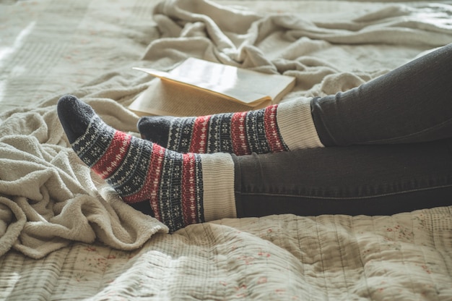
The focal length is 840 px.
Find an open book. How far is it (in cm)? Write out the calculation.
Position in the image: (209, 90)
Endpoints: (128, 107), (293, 85)
Size in pixels = √((293 - 128)² + (107 - 85)²) = 166 px
True size ≈ 31.2 cm
Depth = focal length · true size / size in pixels = 840 · 31.2 / 166 = 157.9 cm
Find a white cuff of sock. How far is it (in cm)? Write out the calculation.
Position in the image: (218, 187)
Endpoints: (216, 153), (219, 218)
Size in pixels = √((219 - 216)² + (218 - 153)²) = 65 px
True size ≈ 9.8 cm
Depth = focal length · true size / size in pixels = 840 · 9.8 / 65 = 126.6 cm
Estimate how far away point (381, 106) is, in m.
1.277
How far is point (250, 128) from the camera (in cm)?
133.1
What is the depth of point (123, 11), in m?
2.078
